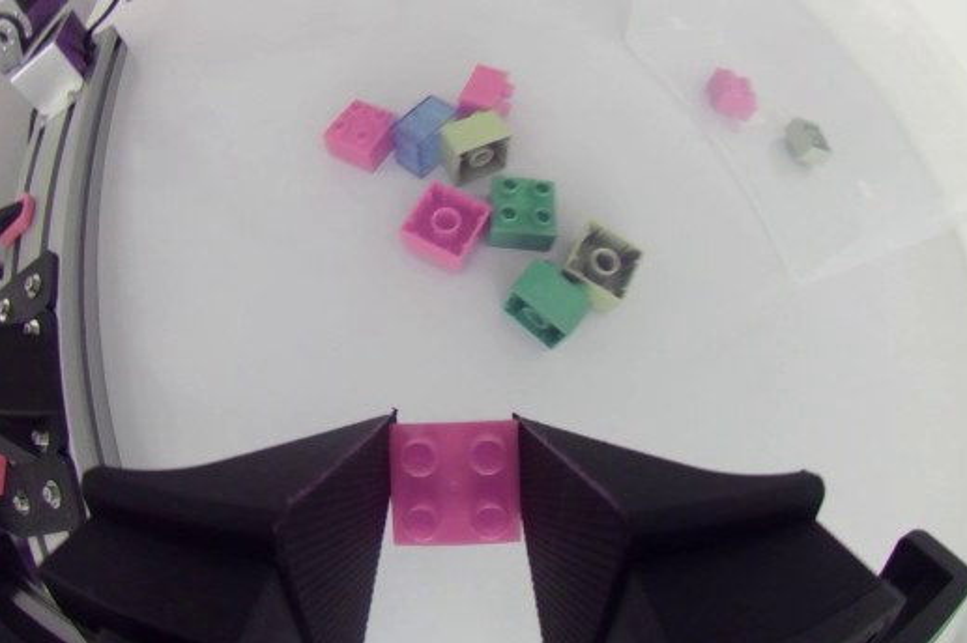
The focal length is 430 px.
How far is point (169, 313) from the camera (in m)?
0.20
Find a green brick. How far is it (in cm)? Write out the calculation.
Location: (524, 197)
Edge pixels: (493, 211), (555, 215)
Size in the image = √((555 − 493)² + (215 − 211)²) = 62 px
Physical size ≈ 2.9 cm
Depth = focal length × physical size / size in the image = 430 × 2.9 / 62 = 20.1 cm
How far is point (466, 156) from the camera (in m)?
0.20
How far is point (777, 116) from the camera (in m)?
0.26
